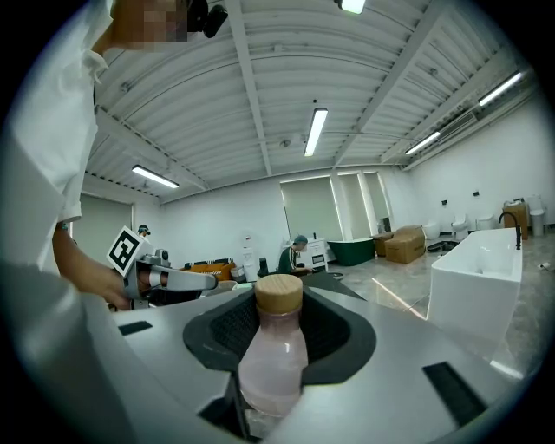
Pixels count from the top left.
Which one is closer to the lens, the spot at (236, 231) or the spot at (212, 155), in this image?
A. the spot at (212, 155)
B. the spot at (236, 231)
A
I need to know if the spot at (375, 194) is closer than 2 metres to the camera.
A. Yes
B. No
B
From this vantage point, how far off is the spot at (295, 272)?
A. 2.14 metres
B. 3.48 metres
A
What depth does the camera see the spot at (374, 197) at?
A. 2.32 metres
B. 3.81 metres
B
